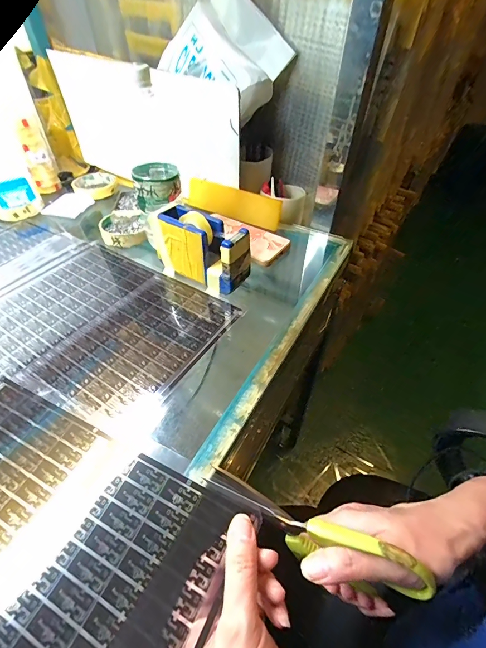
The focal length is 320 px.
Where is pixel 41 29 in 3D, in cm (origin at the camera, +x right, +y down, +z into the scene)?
(-37.9, -55.4, 60.0)

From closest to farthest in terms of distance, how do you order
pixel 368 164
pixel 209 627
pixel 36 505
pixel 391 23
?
pixel 209 627, pixel 36 505, pixel 391 23, pixel 368 164

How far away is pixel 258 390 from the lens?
33.4 centimetres

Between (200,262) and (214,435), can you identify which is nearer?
(214,435)

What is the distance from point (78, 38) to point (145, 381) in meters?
0.916

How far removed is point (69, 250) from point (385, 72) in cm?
52.9

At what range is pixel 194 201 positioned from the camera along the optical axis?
0.623 meters

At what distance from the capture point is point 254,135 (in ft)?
1.965

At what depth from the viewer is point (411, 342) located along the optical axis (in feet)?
4.626

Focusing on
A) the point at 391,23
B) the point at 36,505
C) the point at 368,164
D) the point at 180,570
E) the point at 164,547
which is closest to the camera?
the point at 164,547

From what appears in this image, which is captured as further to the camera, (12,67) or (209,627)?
(12,67)

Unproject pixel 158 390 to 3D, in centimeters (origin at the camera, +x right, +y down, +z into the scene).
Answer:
(-8.5, 6.7, 32.3)

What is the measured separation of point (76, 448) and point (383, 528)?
25.0cm

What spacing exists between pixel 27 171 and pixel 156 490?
0.695 m

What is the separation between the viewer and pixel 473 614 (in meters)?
0.268

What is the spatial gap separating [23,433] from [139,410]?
10.3cm

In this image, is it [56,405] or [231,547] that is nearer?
[231,547]

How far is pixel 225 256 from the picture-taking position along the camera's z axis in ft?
1.260

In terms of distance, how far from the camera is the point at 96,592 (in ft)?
0.699

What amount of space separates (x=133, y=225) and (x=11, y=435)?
1.227 ft

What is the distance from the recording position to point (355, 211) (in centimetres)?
69.8

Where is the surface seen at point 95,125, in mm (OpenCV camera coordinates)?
(-311, -418, 672)

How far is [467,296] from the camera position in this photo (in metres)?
1.392
